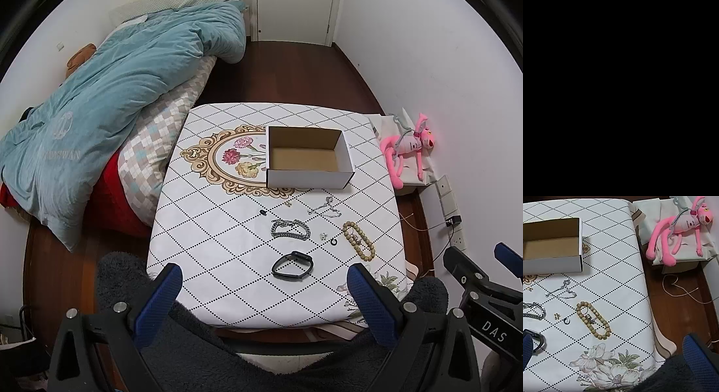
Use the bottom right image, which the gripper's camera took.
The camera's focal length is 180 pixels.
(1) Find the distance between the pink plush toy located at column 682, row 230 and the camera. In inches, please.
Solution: 33.5in.
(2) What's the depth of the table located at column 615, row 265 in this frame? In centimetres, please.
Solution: 45.6cm.
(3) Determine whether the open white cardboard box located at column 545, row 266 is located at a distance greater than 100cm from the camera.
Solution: Nope.
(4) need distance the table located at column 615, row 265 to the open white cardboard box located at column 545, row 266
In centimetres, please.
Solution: 17.5cm.
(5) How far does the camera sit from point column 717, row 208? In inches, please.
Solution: 28.0in.
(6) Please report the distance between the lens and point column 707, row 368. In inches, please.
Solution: 3.2in.
